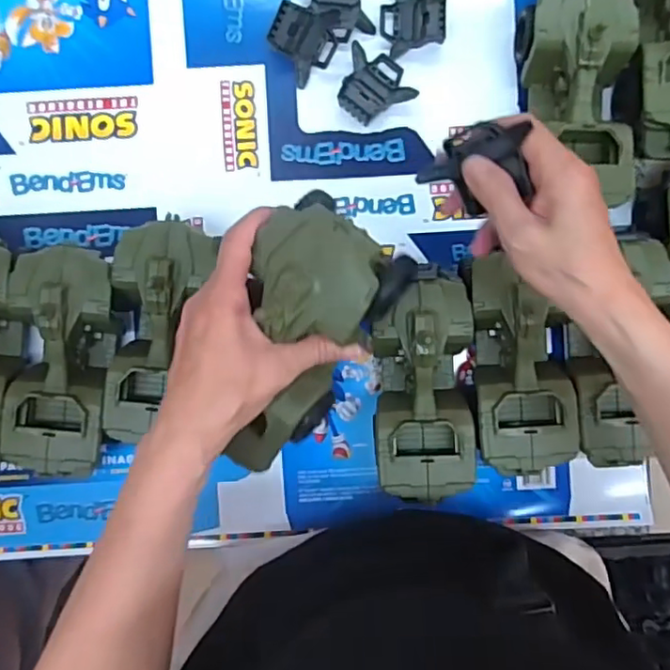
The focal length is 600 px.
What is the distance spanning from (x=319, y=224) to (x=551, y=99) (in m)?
0.29

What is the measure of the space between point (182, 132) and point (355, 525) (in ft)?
1.19

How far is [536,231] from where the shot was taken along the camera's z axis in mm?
317

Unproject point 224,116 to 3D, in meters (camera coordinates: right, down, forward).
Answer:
(-0.096, -0.190, 0.528)

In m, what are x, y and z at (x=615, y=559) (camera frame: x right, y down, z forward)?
(0.492, 0.395, 1.031)

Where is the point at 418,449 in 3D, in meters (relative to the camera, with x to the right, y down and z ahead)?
(0.070, 0.095, 0.493)

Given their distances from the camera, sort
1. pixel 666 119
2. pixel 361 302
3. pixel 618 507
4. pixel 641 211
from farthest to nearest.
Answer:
pixel 618 507, pixel 641 211, pixel 666 119, pixel 361 302

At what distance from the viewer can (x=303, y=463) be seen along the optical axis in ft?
1.77

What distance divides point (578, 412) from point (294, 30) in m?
0.39

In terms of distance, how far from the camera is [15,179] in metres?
0.54

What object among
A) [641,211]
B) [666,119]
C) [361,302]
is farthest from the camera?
[641,211]

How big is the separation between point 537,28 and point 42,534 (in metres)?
0.60

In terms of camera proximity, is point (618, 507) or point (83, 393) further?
point (618, 507)

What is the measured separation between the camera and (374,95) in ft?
1.69

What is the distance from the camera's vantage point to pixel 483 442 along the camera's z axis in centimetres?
46.8

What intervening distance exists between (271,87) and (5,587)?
570 mm

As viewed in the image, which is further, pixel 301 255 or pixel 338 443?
pixel 338 443

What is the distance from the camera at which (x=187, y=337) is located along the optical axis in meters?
0.34

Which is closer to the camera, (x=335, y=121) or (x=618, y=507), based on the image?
(x=335, y=121)

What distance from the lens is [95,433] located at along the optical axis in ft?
1.56

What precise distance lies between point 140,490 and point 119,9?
1.401 feet

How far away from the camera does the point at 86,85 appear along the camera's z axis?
536 millimetres

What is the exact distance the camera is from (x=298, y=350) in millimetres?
354
